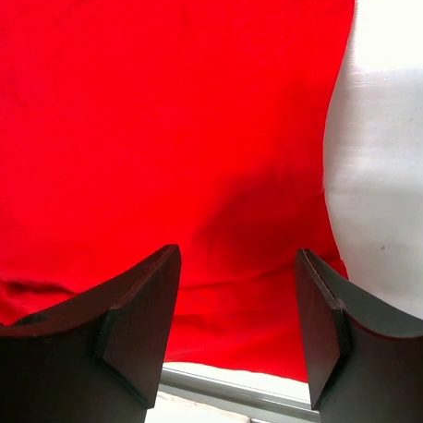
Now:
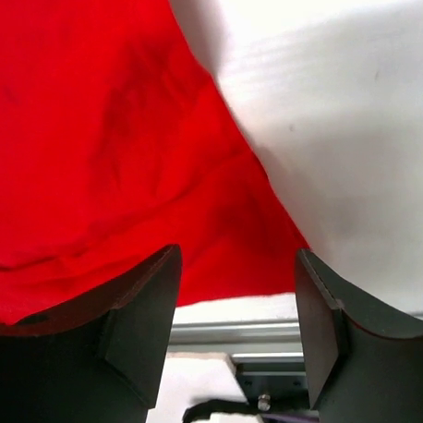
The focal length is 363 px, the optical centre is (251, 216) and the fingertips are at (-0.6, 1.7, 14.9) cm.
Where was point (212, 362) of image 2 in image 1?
[233, 422]
